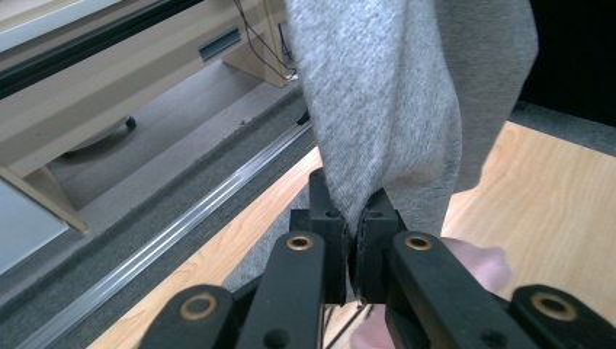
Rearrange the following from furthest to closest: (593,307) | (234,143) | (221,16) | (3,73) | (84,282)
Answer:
(234,143) > (221,16) > (84,282) > (3,73) > (593,307)

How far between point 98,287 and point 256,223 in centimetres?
96.9

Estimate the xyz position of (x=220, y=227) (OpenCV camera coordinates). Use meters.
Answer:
(-0.336, 0.201, 1.197)

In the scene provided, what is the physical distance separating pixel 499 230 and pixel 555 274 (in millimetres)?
72

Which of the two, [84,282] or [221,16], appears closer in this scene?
[84,282]

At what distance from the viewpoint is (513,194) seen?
0.434 metres

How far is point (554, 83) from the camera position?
1.171 m

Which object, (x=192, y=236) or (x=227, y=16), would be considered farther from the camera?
(x=227, y=16)

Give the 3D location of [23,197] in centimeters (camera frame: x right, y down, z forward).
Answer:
(-96.2, 7.6, 105.7)

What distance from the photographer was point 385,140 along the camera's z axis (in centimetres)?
8.5

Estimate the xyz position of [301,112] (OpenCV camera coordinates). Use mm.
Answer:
(-35, -305, 1558)

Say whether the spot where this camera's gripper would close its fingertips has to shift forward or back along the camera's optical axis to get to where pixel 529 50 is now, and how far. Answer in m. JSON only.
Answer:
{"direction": "forward", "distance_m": 0.049}

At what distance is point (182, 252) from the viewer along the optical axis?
45.47 inches

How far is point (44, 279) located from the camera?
115.3 centimetres

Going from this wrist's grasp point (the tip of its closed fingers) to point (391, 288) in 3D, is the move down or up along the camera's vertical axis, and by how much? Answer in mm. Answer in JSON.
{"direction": "down", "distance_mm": 20}

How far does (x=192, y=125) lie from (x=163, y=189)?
0.409m

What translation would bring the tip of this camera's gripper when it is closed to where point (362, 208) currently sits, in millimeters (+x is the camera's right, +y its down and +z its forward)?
(5, 2, -27)

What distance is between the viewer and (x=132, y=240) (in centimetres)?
120.6

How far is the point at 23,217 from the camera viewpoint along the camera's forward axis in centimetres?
108.4

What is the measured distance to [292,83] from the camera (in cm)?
172.4

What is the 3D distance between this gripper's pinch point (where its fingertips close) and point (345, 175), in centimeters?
3.0

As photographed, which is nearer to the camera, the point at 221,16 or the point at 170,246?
the point at 170,246

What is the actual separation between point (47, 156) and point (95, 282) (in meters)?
0.472

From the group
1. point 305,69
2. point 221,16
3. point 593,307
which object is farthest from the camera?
point 221,16

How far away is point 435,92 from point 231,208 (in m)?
1.212

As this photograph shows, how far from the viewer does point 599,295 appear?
1.100 ft

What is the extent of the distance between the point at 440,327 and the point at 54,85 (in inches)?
51.25
